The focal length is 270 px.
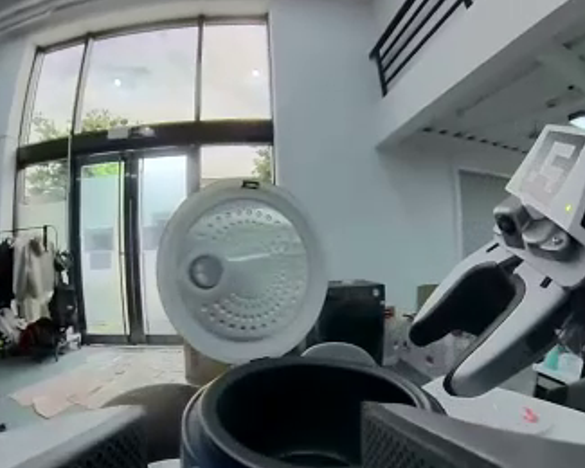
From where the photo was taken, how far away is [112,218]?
3260 mm

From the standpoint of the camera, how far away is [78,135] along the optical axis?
3202 millimetres

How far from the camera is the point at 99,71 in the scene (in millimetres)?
3440

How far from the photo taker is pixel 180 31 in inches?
145.36

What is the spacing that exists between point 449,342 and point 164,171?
12.995 ft

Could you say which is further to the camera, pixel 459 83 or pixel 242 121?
pixel 242 121

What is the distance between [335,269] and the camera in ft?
11.08

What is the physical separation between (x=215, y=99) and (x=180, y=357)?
3.48 meters

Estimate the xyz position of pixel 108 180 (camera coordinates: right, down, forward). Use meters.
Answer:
(-2.496, -0.805, 3.294)

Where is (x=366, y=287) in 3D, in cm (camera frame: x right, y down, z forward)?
(68.4, 47.7, 245.5)

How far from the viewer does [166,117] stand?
11.565 ft

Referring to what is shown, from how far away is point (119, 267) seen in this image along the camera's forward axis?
321.9 centimetres

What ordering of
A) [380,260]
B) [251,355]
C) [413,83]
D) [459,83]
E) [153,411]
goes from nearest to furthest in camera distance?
[251,355] → [153,411] → [459,83] → [413,83] → [380,260]

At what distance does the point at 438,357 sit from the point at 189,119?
13.796 feet

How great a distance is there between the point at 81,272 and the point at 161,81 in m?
3.00

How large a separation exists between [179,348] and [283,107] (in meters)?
3.44

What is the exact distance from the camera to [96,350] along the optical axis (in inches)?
111.26

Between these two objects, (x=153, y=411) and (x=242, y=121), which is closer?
(x=153, y=411)

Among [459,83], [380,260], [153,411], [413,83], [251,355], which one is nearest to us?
[251,355]

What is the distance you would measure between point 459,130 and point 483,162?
29.41 inches

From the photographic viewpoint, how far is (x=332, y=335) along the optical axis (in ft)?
7.80

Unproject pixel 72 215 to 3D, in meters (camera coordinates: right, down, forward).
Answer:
(-3.014, -0.355, 3.121)

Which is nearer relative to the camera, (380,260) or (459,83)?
(459,83)
